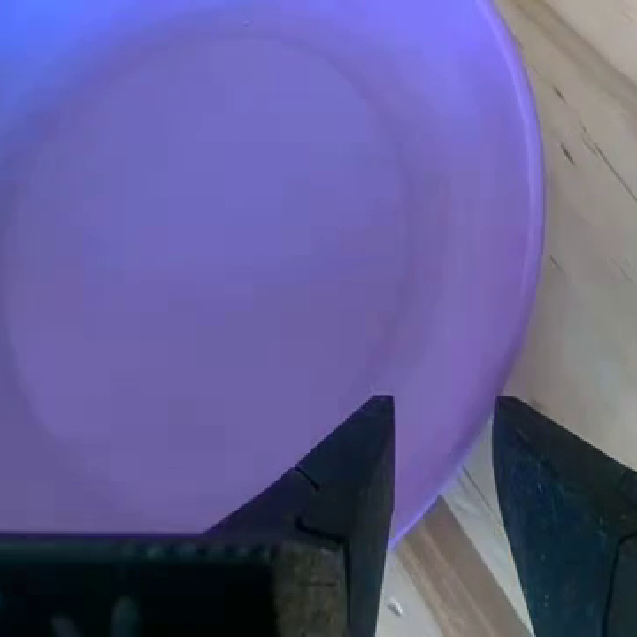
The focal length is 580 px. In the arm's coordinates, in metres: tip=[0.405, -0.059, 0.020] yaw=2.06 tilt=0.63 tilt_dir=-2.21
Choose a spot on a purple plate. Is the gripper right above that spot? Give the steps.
Purple plate: at (195, 230)
Spot straight below the gripper: (464, 425)
Error right in the image ≈ -0.078 m
Error up in the image ≈ 0.056 m
Image right, in the arm's axes = (cos(yaw), sin(yaw)) = (cos(2.06), sin(2.06)) = (-0.470, 0.883)
Image up, in the arm's axes = (-sin(yaw), cos(yaw)) = (-0.883, -0.470)
Move = error right * image right + error up * image up = -0.078 * (-0.470, 0.883) + 0.056 * (-0.883, -0.470) = (-0.013, -0.095) m
Target = tip + move = (0.405, -0.059) + (-0.013, -0.095) = (0.392, -0.154) m
Distance to move = sqrt((-0.013)^2 + (-0.095)^2) = 0.096 m
Lined up (within 0.02 m)? 0.096 >= 0.02, so no
